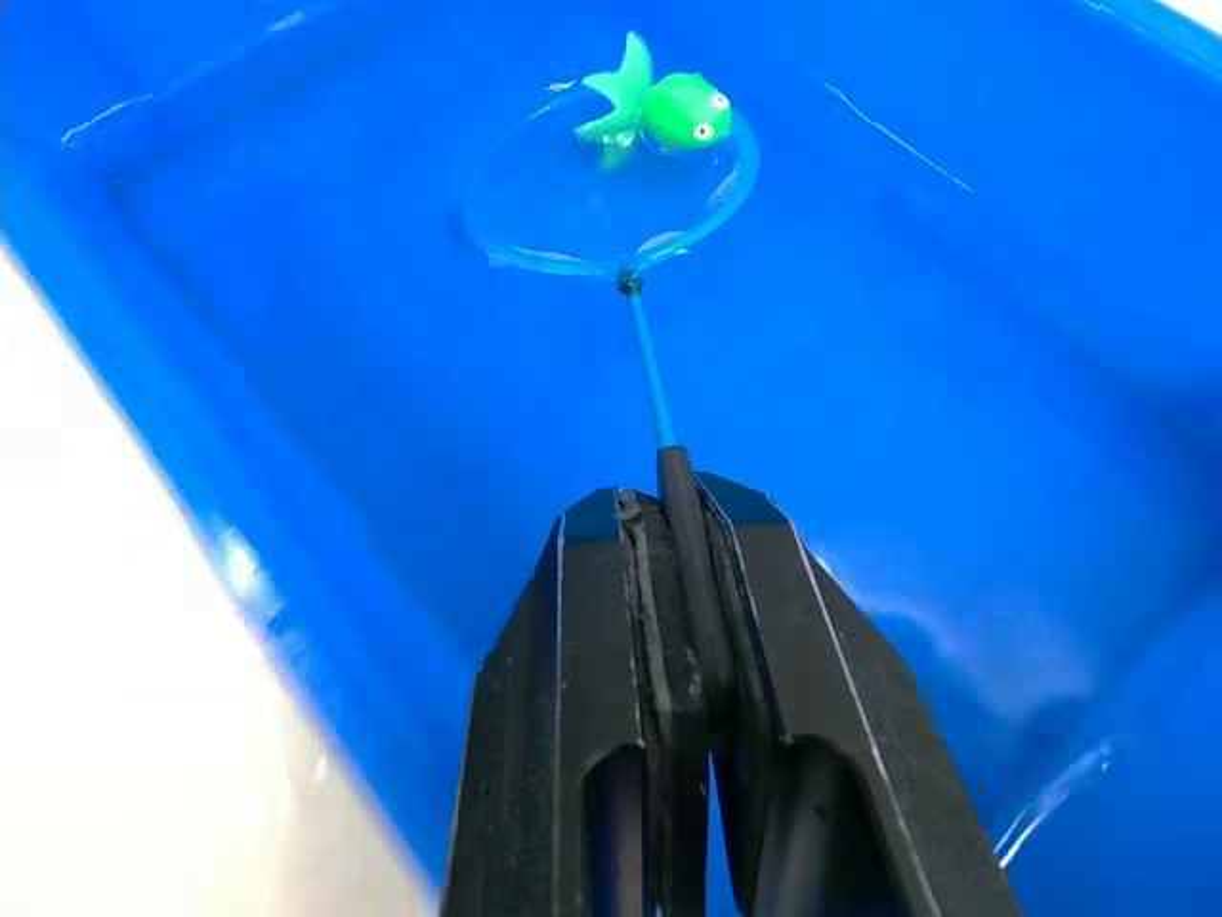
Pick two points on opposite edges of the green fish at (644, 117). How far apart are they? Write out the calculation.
True span ~ 2.8 cm
Endpoints: (603, 161), (687, 73)
Span in pixels = sqrt((687 - 603)**2 + (161 - 73)**2) = 122 px
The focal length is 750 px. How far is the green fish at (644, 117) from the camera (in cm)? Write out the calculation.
Distance = focal length * true span / span in pixels = 750 * 2.8 / 122 = 17.2 cm
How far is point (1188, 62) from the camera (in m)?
0.14
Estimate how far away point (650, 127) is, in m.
0.18
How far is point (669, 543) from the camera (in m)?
0.08
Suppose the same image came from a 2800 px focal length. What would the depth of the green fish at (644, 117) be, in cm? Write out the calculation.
Distance = focal length * true span / span in pixels = 2800 * 2.8 / 122 = 64.3 cm
